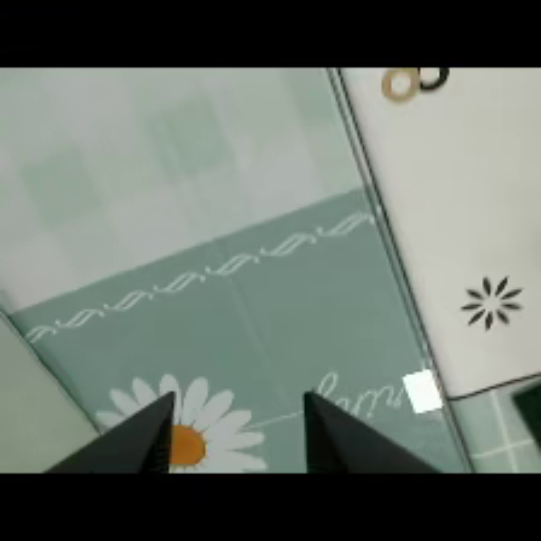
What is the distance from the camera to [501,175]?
0.329 m

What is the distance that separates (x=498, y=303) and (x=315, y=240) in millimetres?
127

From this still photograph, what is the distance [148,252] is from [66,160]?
72 millimetres

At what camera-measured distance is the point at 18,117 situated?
0.318m

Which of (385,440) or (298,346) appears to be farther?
(298,346)

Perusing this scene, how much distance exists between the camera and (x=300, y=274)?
1.146ft

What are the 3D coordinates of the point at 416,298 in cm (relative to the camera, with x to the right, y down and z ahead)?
(11.8, -0.2, 35.8)

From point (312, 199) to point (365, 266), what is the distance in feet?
0.184

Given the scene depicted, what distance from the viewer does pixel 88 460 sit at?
0.447 feet

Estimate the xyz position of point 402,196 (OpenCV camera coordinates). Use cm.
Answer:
(10.1, -6.3, 33.3)

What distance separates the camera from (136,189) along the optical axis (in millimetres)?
334

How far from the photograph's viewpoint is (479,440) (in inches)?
15.62

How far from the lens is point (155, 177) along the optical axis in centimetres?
33.1

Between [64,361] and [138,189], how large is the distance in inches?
5.20

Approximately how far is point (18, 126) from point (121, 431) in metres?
0.233

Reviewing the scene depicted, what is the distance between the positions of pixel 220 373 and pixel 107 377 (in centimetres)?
7.9

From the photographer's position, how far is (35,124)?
0.319m

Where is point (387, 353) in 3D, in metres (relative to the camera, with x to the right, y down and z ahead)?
(0.103, 0.036, 0.372)

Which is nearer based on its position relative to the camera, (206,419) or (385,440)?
(385,440)

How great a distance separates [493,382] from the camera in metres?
0.378

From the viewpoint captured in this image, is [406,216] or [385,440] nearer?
[385,440]
